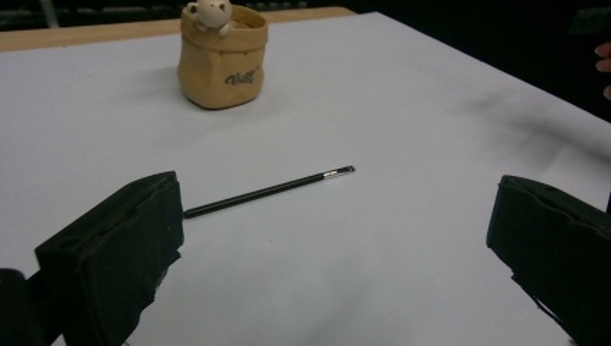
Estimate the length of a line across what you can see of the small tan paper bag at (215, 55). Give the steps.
True span ≈ 7.3 cm
Edges: (182, 53), (262, 60)
Span in the image = √((262 - 182)² + (60 - 53)²) = 80 px
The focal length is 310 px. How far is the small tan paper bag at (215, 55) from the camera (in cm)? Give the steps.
Distance from the camera = focal length × true span / span in the image = 310 × 7.3 / 80 = 28.3 cm
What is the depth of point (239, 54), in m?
0.278
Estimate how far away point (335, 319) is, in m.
0.181
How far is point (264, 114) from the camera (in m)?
0.318
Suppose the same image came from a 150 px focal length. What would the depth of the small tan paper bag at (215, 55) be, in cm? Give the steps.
Distance from the camera = focal length × true span / span in the image = 150 × 7.3 / 80 = 13.7 cm
